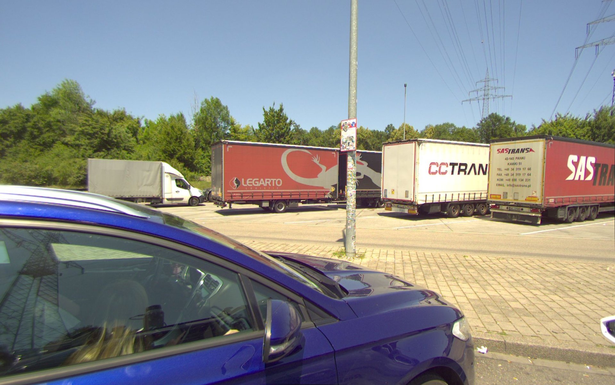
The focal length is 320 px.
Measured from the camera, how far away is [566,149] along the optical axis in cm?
1534

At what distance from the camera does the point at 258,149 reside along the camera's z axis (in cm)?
1830

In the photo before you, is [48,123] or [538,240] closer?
[538,240]

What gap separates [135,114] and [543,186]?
49.2 m

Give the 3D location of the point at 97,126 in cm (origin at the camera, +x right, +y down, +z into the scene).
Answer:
(-2418, -743, 3598)

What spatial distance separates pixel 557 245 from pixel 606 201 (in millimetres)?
15670

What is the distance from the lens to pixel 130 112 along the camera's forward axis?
48.8 metres

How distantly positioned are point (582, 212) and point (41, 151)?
52.7 meters

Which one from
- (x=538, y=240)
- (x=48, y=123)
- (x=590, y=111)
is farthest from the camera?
(x=48, y=123)

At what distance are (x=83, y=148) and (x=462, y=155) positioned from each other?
125 ft

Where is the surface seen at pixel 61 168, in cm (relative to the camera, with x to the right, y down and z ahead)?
(-2226, -229, 2827)

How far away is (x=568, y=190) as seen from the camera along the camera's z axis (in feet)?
51.5

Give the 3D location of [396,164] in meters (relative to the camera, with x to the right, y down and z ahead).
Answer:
(4.60, -1.56, 16.83)

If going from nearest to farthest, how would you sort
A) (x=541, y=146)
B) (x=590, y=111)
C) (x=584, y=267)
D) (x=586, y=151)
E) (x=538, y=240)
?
1. (x=584, y=267)
2. (x=538, y=240)
3. (x=541, y=146)
4. (x=586, y=151)
5. (x=590, y=111)

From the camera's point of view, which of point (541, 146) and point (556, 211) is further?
point (556, 211)

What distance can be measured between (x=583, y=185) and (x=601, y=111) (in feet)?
92.9

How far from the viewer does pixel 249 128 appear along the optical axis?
4610 cm

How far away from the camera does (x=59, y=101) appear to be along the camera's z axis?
38.6 meters

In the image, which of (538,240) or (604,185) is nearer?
(538,240)

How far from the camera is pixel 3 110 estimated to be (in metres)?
40.0

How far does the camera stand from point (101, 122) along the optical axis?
120ft

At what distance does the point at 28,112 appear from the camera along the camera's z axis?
39498 mm

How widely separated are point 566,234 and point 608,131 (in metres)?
35.0
